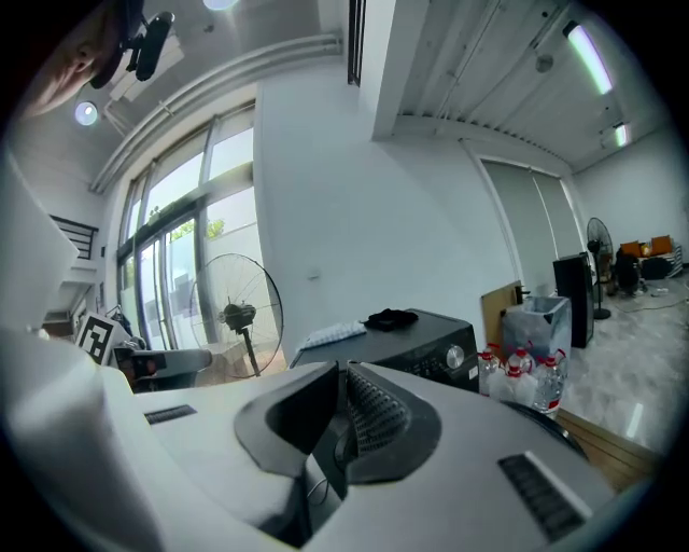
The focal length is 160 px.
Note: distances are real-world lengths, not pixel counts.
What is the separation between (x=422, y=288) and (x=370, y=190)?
0.884 metres

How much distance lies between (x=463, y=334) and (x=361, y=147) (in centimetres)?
162.6

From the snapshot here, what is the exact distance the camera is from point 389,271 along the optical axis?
119.0 centimetres

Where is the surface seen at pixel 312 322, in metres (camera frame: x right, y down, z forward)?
(-0.229, 0.312, 1.166)

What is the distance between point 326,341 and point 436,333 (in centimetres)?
41.5

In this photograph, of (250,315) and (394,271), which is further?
(394,271)

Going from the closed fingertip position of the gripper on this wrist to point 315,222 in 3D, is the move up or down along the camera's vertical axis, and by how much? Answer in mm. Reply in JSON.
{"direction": "up", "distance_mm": 496}

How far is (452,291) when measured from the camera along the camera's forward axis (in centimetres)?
118.5

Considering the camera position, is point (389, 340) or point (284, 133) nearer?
point (389, 340)

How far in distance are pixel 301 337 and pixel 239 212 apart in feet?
4.964

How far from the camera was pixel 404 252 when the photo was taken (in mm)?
1199

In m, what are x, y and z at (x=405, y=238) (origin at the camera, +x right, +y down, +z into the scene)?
(0.476, -0.322, 1.205)

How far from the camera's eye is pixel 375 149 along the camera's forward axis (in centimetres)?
124.9

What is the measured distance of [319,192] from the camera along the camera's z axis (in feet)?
4.007

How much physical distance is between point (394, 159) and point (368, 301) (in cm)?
128.1

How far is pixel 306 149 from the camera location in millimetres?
1246

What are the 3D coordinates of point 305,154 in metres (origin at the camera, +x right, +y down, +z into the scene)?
(-0.349, -1.132, 1.242)

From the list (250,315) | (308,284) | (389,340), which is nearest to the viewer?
(389,340)

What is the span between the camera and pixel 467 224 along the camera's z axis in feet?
4.008

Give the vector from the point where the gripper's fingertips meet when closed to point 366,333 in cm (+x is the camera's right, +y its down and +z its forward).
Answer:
(10.0, 16.6, 54.4)

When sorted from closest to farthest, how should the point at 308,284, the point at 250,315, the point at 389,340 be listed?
the point at 389,340 < the point at 250,315 < the point at 308,284

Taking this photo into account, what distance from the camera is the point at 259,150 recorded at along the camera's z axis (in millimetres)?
1248

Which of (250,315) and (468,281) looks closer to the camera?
(250,315)

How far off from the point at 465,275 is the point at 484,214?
695 mm

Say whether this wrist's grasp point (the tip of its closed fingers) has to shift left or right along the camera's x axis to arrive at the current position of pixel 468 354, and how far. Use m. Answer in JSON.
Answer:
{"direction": "right", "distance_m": 0.376}

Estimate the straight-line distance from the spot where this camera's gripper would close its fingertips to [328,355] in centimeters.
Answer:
45.6

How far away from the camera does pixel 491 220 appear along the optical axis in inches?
48.49
